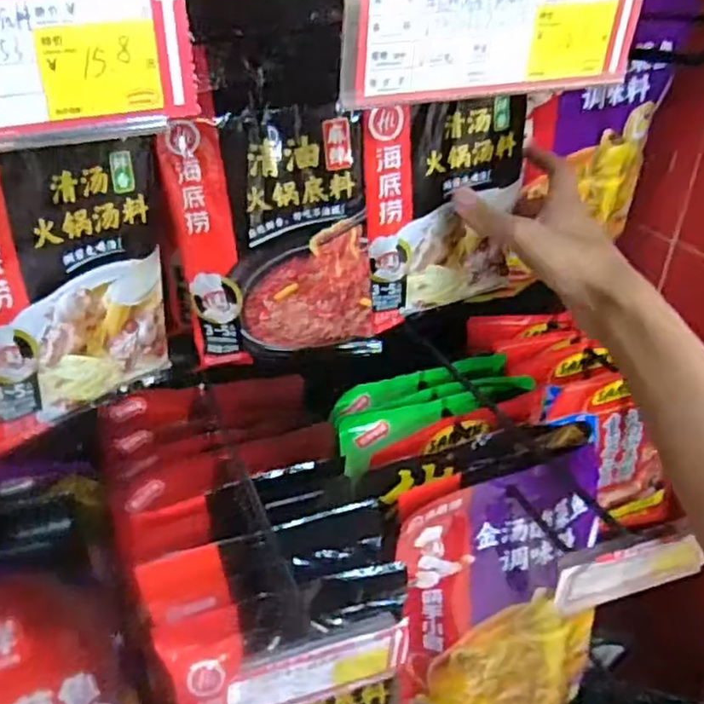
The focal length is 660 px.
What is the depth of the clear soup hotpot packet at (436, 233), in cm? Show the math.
Edge pixels: (458, 101), (425, 312)
True size: about 16.6 cm
Apparent size = sqrt((458 - 425)^2 + (312 - 101)^2) = 214 px
Depth = focal length * true size / apparent size = 660 * 16.6 / 214 = 51.2 cm
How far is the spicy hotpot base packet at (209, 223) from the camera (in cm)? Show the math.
Edge pixels: (207, 115), (207, 367)
True size: about 18.0 cm
Apparent size = 367 - 115 = 252 px
Depth = focal length * true size / apparent size = 660 * 18.0 / 252 = 47.1 cm
